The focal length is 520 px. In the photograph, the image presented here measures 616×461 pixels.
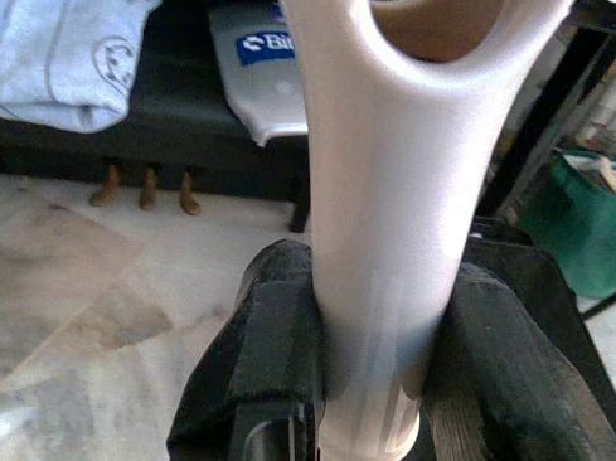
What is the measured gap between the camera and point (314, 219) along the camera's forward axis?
0.071 m

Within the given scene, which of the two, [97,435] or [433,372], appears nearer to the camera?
[433,372]

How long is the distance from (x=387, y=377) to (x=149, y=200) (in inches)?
38.81

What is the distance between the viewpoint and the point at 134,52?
1.764 ft

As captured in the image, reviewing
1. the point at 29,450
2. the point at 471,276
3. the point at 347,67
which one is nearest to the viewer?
the point at 347,67

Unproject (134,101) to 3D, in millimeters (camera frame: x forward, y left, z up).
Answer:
(535, 179, 133)

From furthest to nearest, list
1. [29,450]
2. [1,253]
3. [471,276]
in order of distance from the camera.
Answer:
[1,253]
[29,450]
[471,276]

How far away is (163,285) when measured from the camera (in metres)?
0.908

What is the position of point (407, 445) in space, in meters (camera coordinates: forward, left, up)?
(0.100, -0.020, -0.043)

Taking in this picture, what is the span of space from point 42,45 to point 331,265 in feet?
1.720

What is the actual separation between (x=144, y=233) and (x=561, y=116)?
760 millimetres

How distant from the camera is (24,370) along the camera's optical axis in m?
0.777

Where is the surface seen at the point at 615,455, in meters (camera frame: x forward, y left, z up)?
(0.056, -0.035, -0.026)

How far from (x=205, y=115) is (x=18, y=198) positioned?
601mm

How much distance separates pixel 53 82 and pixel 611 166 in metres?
1.087

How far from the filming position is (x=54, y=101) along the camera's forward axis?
1.623ft

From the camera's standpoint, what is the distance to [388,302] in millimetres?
70

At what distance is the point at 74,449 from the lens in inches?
28.22

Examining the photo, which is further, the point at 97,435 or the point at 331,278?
the point at 97,435

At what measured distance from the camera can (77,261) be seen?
0.906 metres

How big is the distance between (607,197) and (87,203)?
1006 millimetres

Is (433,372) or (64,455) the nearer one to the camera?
(433,372)

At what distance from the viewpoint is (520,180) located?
896 mm
